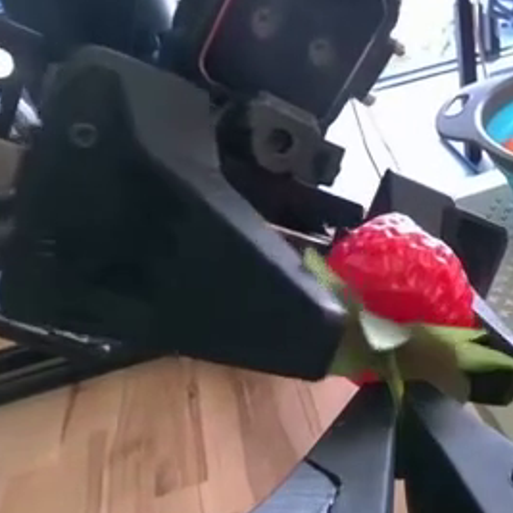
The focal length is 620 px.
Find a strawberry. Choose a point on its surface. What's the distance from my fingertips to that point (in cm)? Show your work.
Where the fingertips would meet: at (405, 401), depth ≈ 10.9 cm
Strawberry: at (394, 264), depth ≈ 11.7 cm
Forward = object depth - fingertip depth = 11.7 - 10.9 = 0.8 cm
Right of the fingertips ≈ -0.1 cm
Down from the fingertips ≈ -2.4 cm
Straight-line distance = √(forward² + right² + down²) = √(0.8² + (-0.1)² + (-2.4)²) = 2.5 cm
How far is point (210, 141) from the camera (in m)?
0.130
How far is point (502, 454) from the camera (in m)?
0.075
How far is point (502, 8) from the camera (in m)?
2.945
